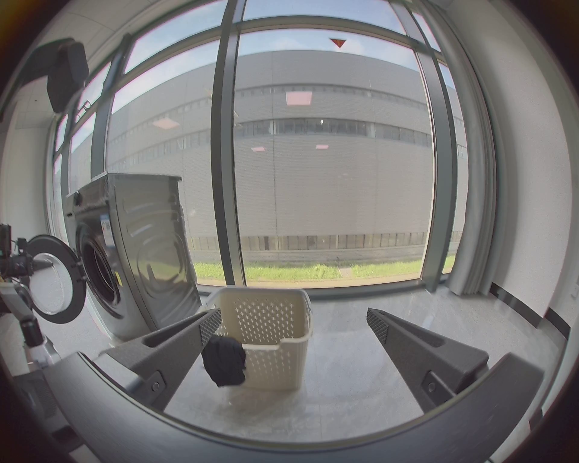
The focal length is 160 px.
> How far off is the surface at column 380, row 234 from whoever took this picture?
It's about 95.4 centimeters away.
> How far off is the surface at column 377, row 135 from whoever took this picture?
It's about 78.3 centimeters away.
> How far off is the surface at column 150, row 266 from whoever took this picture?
It's about 48.4 centimeters away.
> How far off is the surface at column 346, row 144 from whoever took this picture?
It's about 80.9 centimeters away.
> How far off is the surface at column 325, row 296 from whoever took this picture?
It's about 102.8 centimeters away.
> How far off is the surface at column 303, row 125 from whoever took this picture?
It's about 78.0 centimeters away.
